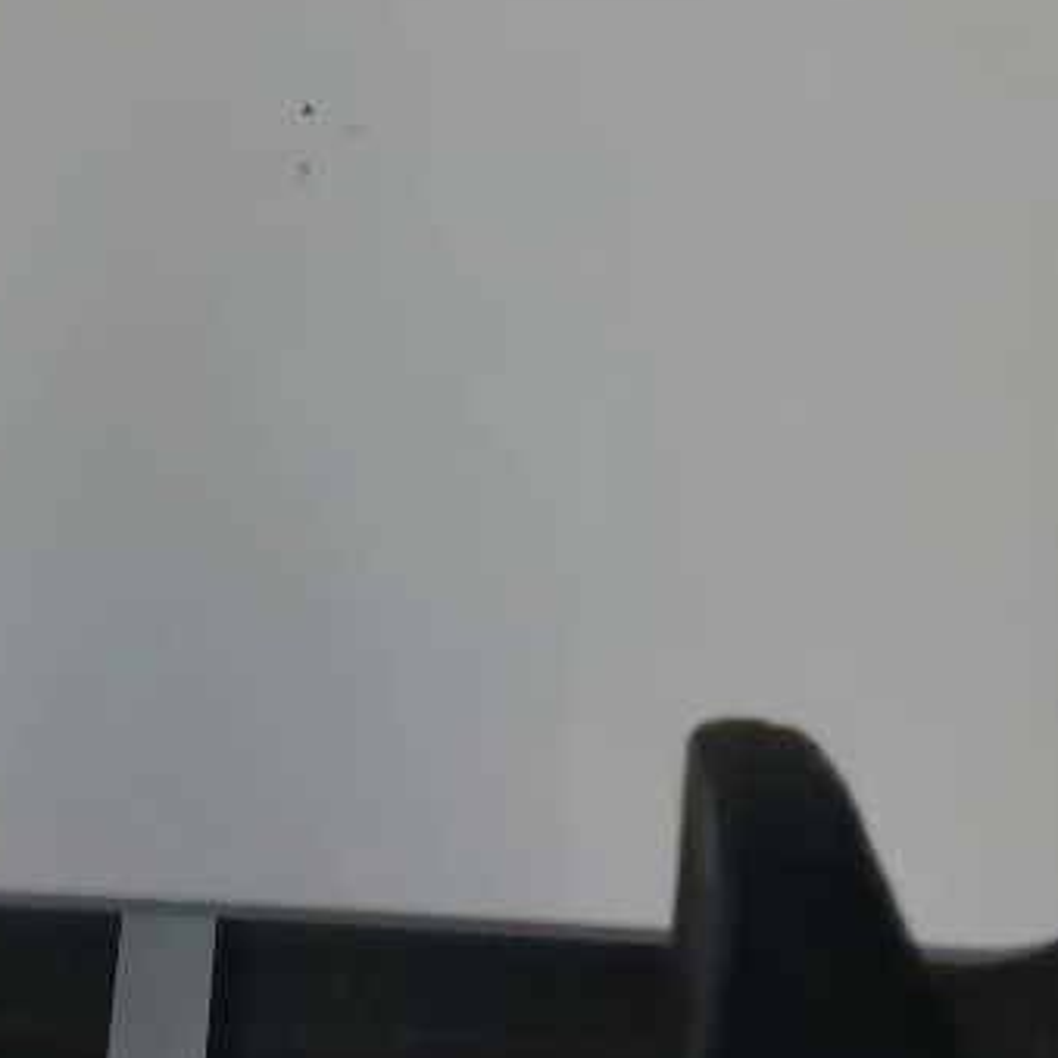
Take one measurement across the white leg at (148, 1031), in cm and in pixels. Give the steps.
Physical size ≈ 5.7 cm
Edges: (111, 1029), (204, 1036)
Size in pixels = sqrt((204 - 111)^2 + (1036 - 1029)^2) = 93 px
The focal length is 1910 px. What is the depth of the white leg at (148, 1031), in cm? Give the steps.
Distance from the camera = focal length * physical size / size in pixels = 1910 * 5.7 / 93 = 117.1 cm
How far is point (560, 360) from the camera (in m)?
0.530
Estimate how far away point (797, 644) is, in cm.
49.3
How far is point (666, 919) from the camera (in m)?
0.465
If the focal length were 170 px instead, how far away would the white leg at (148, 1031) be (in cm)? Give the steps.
Distance from the camera = focal length * physical size / size in pixels = 170 * 5.7 / 93 = 10.4 cm
